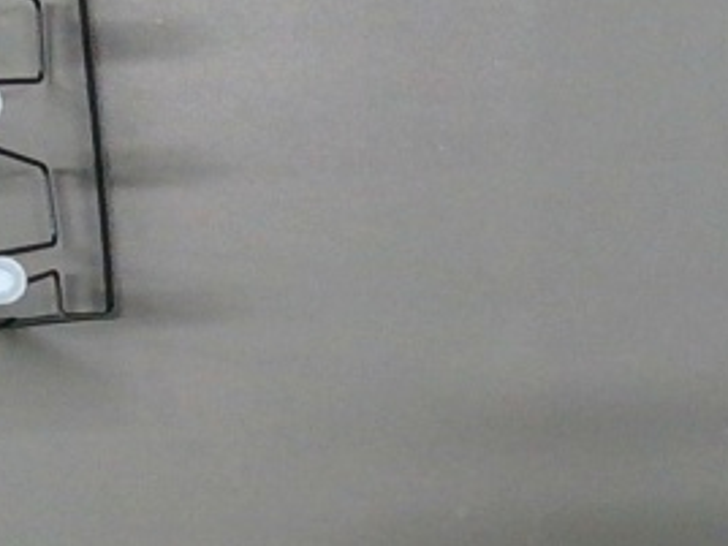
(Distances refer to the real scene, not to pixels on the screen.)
distance from pixel (139, 110) to pixel (672, 1): 288 millimetres
distance from camera to pixel (139, 110): 574 millimetres
lens-to-pixel (101, 484) distance: 598 millimetres
depth to pixel (536, 313): 583 millimetres
dist pixel (536, 313) to pixel (55, 232): 268 millimetres
pixel (55, 232) camera range: 581 millimetres
pixel (101, 484)–pixel (28, 368) distance: 79 millimetres
